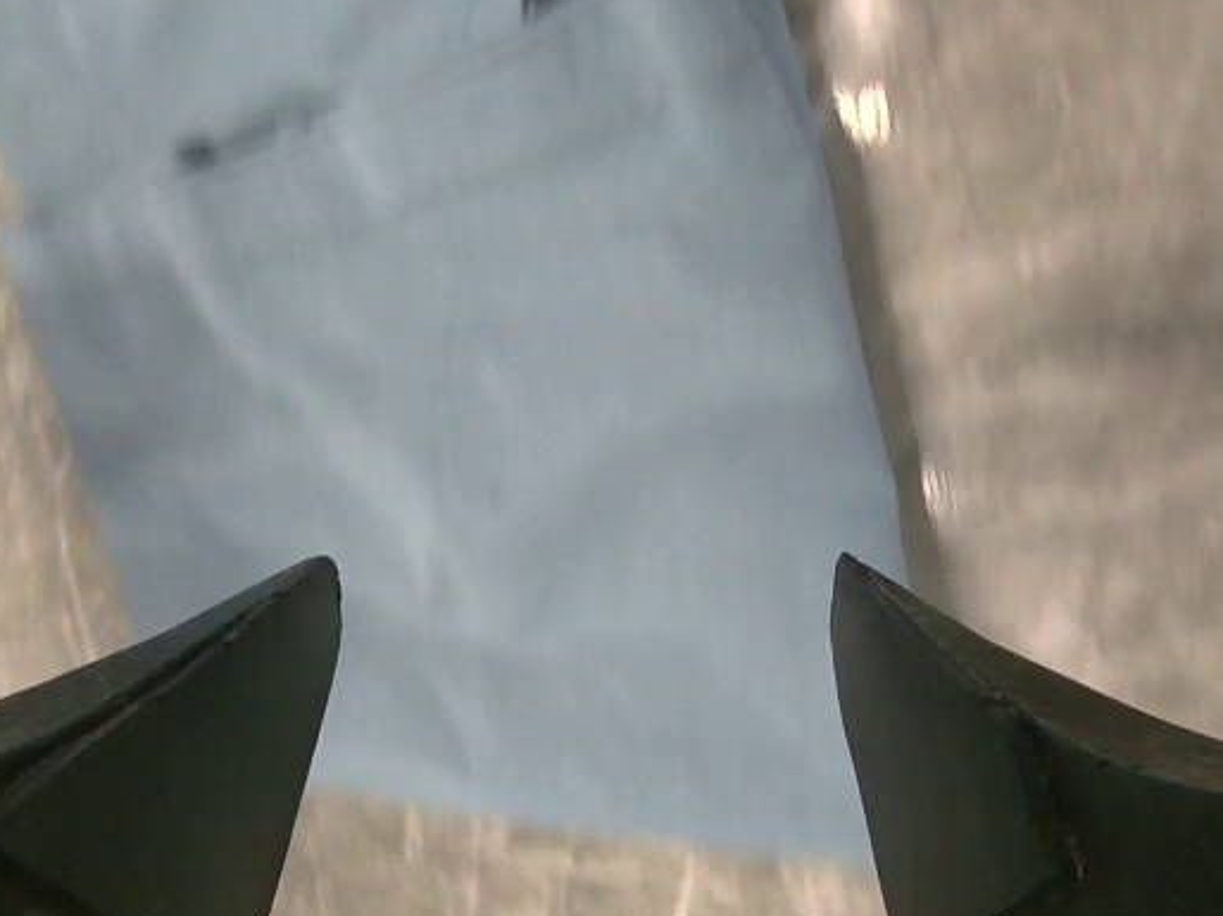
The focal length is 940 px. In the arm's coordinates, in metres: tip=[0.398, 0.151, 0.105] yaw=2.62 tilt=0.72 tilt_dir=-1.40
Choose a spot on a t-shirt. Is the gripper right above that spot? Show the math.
T-shirt: pixel (453, 448)
Going straight down, the gripper lands at: (779, 432)
Offset right in the picture ≈ -0.097 m
Offset up in the picture ≈ -0.019 m
Picture right, in the arm's axes = (cos(yaw), sin(yaw)) = (cos(2.62), sin(2.62)) = (-0.867, 0.498)
Picture up, in the arm's axes = (-sin(yaw), cos(yaw)) = (-0.498, -0.867)
Move = offset right × picture right + offset up × picture up = -0.097 × (-0.867, 0.498) + (-0.019) × (-0.498, -0.867) = (0.094, -0.032) m
New position = tip + move = (0.398, 0.151) + (0.094, -0.032) = (0.492, 0.119) m
Distance to move = √(0.094² + (-0.032)²) = 0.099 m
Lined up (within 0.02 m)? 0.099 ≥ 0.02, so no
